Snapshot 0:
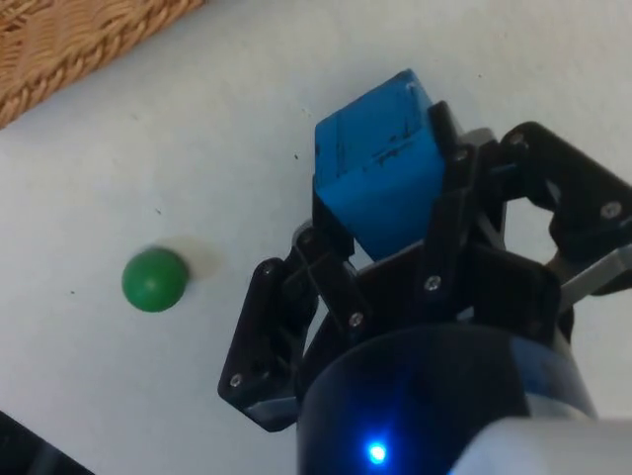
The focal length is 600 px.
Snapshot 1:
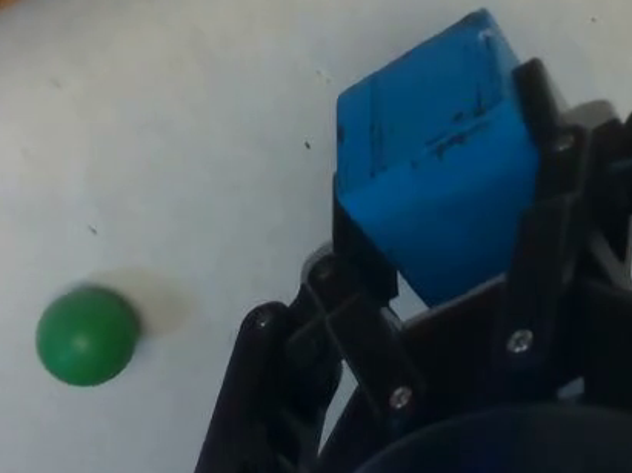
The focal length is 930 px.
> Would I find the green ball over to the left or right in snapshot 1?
left
